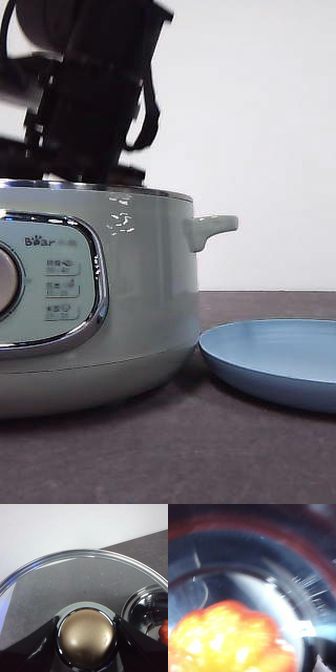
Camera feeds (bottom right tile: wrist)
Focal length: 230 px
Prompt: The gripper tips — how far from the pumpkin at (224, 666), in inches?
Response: Around 1 inch

